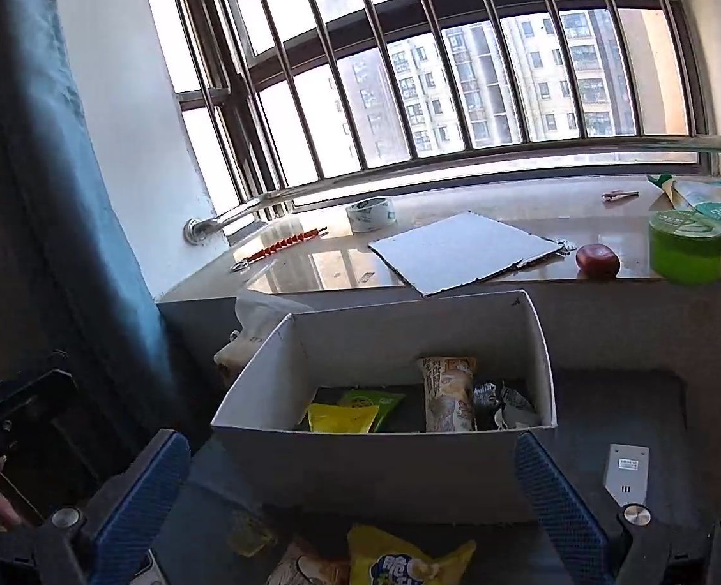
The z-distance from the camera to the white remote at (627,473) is 0.260 m.
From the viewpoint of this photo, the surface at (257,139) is 1.089 m away.
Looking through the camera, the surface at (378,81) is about 0.806 m away.
